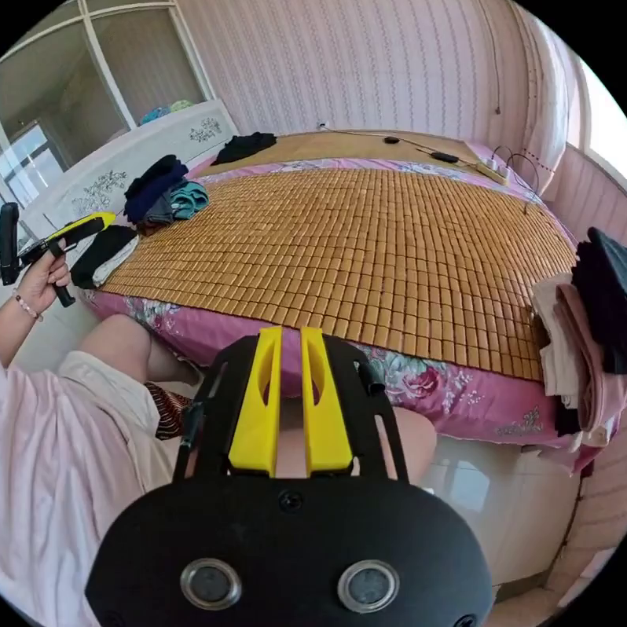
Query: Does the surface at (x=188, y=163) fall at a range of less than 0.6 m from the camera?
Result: no
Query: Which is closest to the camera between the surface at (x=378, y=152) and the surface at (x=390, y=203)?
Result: the surface at (x=390, y=203)
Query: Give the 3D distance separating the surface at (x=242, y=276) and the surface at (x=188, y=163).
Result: roughly 1.566 m
